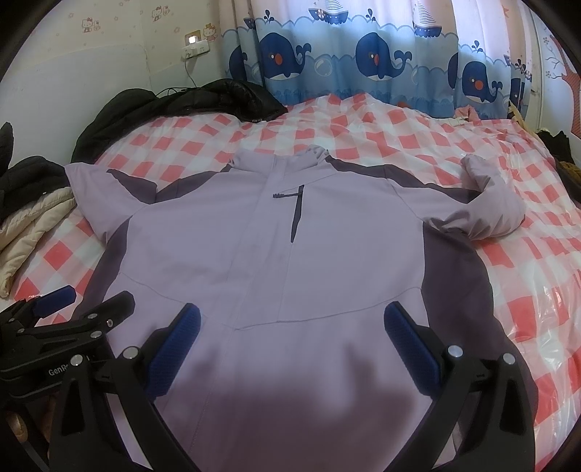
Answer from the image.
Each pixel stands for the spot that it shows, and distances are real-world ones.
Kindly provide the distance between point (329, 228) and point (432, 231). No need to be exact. 0.13 m
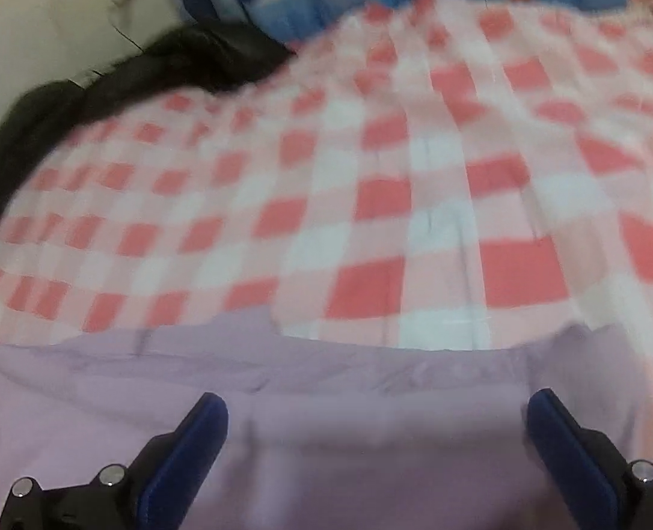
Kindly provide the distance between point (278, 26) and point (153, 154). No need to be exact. 0.44 m
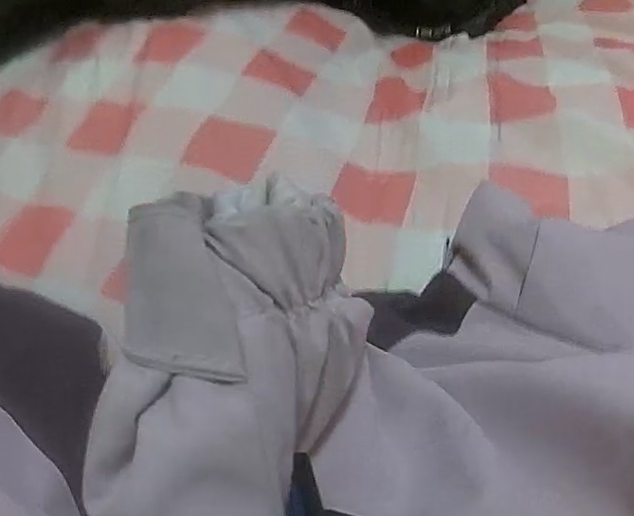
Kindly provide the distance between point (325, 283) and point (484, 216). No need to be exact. 0.17 m
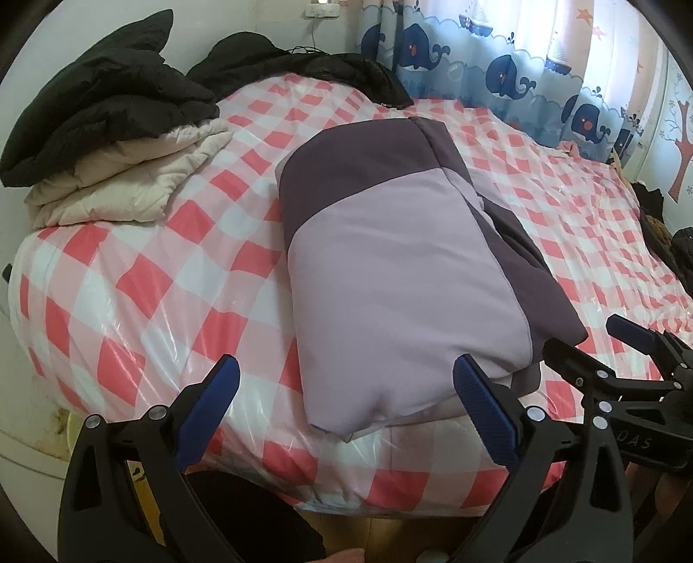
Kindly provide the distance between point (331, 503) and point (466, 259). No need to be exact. 0.28 m
